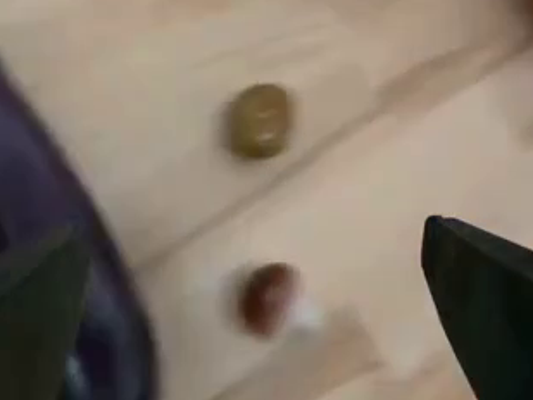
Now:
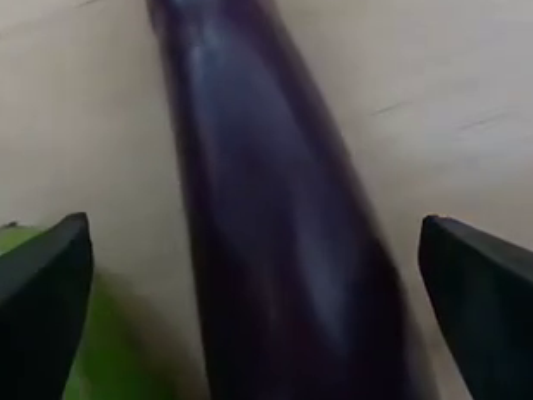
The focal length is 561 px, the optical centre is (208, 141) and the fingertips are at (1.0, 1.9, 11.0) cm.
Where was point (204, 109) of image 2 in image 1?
out of view
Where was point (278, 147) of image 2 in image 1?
[31, 163]
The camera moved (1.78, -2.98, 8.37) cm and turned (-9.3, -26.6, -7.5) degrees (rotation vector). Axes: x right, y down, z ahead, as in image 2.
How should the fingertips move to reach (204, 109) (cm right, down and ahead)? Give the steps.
Match in image 1: out of view, so can't triangulate
Depth by eye ≈ 10.8 cm
Right of the camera = (x - centre x) × depth / focal length = (204 - 208) × 10.8 / 561 = -0.1 cm
Down from the camera = (y - centre y) × depth / focal length = (109 - 141) × 10.8 / 561 = -0.6 cm
Offset = (right, down, depth) - fingertips = (-0.1, -0.6, 10.8) - (1.0, 1.9, 11.0) = (-1.1, -2.5, -0.2) cm
If I closed now, would that point be between the fingertips? no
